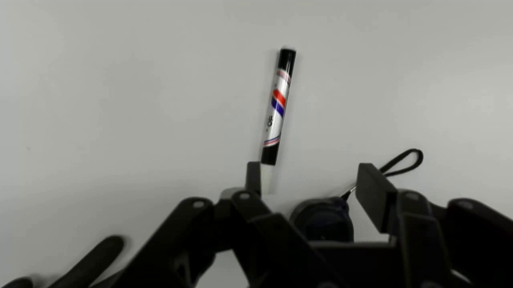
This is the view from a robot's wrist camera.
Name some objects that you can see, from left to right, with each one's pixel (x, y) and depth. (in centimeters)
1. black and white marker: [275, 115], 28.6 cm
2. black round tape measure: [327, 219], 27.0 cm

